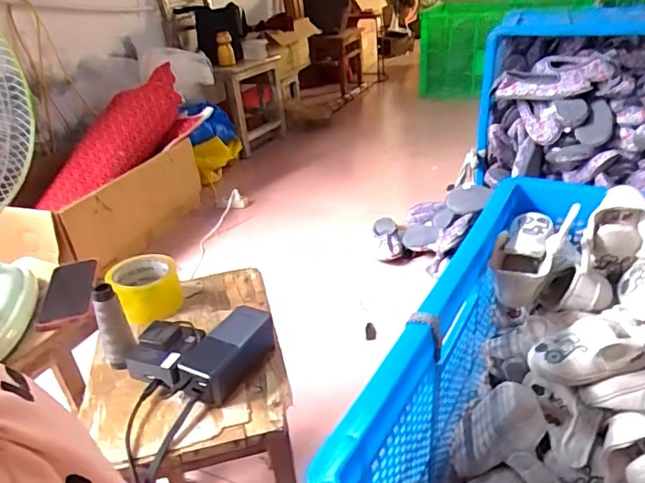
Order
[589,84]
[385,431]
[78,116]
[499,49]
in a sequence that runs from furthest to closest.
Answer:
1. [78,116]
2. [499,49]
3. [589,84]
4. [385,431]

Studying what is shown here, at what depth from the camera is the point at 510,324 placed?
2.546 ft

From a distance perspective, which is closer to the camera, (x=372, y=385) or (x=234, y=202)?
(x=372, y=385)

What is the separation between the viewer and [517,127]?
154.0cm

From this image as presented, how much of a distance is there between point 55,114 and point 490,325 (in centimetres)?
211.6

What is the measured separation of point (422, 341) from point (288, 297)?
1.22 m

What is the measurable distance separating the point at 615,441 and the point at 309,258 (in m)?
1.26

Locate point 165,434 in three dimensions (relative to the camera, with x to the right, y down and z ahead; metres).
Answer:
(-0.170, 0.210, 0.554)

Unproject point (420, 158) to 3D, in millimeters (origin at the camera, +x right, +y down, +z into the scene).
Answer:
(439, -373, 2292)

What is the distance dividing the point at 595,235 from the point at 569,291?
3.65 inches

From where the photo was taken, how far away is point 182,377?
577 millimetres

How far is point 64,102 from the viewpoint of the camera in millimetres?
2290

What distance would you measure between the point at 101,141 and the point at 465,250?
1695 mm

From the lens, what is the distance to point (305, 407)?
45.98 inches

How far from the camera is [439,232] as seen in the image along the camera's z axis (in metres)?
1.55

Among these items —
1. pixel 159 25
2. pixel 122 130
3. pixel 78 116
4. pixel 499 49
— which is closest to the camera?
pixel 499 49

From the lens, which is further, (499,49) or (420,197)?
(420,197)

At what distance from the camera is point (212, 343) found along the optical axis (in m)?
0.61

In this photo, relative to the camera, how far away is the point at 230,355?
58.9 centimetres

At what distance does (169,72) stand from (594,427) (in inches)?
81.80

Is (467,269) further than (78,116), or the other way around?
(78,116)

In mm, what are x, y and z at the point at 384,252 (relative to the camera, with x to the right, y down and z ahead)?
(196, 33, 1616)

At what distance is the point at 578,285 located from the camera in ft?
2.28
